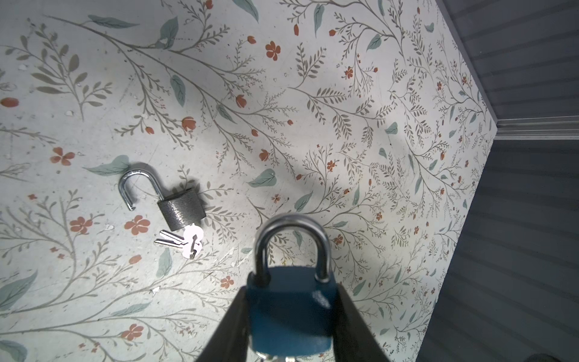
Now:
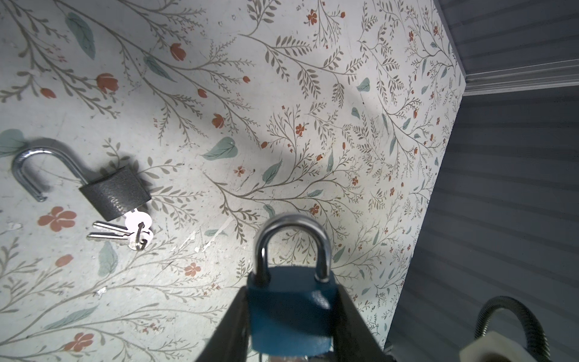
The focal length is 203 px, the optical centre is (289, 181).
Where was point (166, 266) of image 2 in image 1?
[206, 276]
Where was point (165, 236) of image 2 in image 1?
[210, 249]
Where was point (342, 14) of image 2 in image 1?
[375, 69]
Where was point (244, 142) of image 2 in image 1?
[283, 173]
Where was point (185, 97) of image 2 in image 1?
[242, 136]
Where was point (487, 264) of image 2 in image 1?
[524, 322]
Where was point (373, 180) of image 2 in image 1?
[397, 217]
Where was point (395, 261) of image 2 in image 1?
[417, 303]
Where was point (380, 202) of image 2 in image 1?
[404, 239]
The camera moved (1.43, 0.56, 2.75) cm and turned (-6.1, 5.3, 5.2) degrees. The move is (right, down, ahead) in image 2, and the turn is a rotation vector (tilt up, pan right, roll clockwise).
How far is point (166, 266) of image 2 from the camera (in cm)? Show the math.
Same point in image 1: (206, 276)
Lens distortion: small, but non-square pixels can throw off triangulation
Depth by eye ≈ 18.6 cm
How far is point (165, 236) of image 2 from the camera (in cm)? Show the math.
Same point in image 1: (210, 249)
Lens distortion: small
Without the rotation = (210, 249) rotated by (6.1, -5.3, -5.2) degrees = (196, 236)
Shift in x = 196 − 165 = 31 px
Pixels from centre = 196 − 289 = -93 px
Depth = (focal length × move right − pixels from centre × move ahead) ÷ shift = (203 × 1.43 − (-93) × 2.75) ÷ 31 = (290.29 − (-255.75)) ÷ 31 = 546.04 ÷ 31 = 17.6 cm
